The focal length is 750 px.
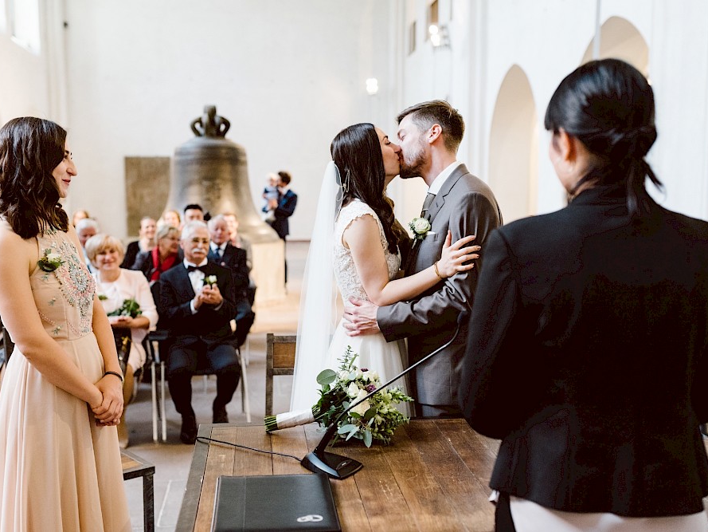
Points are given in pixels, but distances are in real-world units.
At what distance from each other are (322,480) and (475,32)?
1038cm

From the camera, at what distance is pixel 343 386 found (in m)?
2.31

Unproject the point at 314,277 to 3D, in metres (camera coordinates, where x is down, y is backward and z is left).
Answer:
(0.05, -3.09, 0.16)

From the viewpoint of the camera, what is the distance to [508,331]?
3.98 feet

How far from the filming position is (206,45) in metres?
18.1

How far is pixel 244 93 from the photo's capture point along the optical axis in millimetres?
18284

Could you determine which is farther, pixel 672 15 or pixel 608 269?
pixel 672 15

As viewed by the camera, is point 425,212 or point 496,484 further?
point 425,212

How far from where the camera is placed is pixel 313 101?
1848 centimetres

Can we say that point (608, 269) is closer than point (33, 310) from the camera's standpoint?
Yes

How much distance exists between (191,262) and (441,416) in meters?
3.49

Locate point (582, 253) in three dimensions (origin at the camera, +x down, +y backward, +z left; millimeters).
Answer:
(-20, -1179, -358)

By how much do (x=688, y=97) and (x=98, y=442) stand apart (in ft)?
16.5

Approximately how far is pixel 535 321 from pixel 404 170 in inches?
68.2

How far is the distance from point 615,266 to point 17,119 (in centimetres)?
194

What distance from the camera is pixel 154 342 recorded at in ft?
21.3

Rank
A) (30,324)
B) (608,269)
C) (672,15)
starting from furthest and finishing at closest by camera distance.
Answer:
(672,15)
(30,324)
(608,269)

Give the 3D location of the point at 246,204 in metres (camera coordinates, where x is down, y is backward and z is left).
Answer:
(-0.94, -11.55, 1.65)

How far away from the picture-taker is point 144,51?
59.0ft

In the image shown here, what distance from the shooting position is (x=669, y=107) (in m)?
5.93

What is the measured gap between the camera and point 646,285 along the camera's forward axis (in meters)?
1.19

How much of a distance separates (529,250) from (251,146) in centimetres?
1767

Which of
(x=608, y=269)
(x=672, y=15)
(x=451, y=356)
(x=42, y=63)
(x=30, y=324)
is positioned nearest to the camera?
(x=608, y=269)
